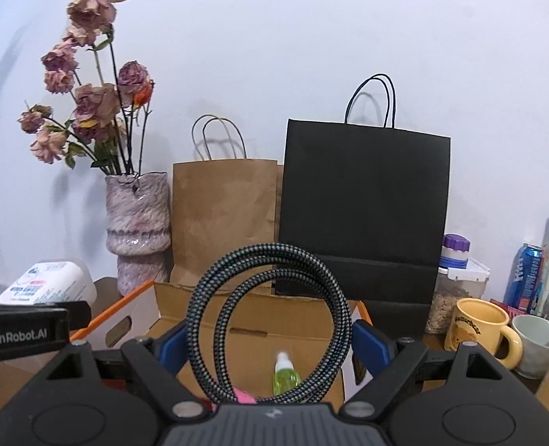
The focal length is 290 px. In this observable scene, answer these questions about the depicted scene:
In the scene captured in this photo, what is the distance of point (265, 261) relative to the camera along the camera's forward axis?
0.444 feet

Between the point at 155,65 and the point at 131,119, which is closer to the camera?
the point at 131,119

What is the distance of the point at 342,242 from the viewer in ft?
1.402

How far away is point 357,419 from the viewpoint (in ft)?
0.162

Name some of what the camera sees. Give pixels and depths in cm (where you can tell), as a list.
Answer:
- coiled braided cable (274, 317)
- yellow mug (479, 333): 32.0 cm
- small green bottle (285, 374): 29.6 cm
- cardboard box (251, 325): 43.1 cm
- cotton-bud box (44, 283): 14.7 cm
- bowl (538, 344)

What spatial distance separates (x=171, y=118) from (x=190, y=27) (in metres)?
0.222

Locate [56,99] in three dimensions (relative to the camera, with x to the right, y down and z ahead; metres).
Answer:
(-0.621, -0.378, 0.609)

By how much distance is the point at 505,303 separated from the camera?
0.474 meters

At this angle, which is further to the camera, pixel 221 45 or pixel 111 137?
pixel 221 45

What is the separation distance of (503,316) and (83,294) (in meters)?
0.534

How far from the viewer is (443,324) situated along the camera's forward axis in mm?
420

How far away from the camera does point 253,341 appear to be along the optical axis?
1.343ft

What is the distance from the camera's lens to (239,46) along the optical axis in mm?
514

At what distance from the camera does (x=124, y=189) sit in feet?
1.535

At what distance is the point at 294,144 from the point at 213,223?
200 millimetres

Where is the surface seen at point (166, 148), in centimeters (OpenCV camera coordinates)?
(-22.6, -16.2, 57.6)

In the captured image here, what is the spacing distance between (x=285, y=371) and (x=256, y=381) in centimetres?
4.8

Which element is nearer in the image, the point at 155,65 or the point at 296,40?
the point at 296,40
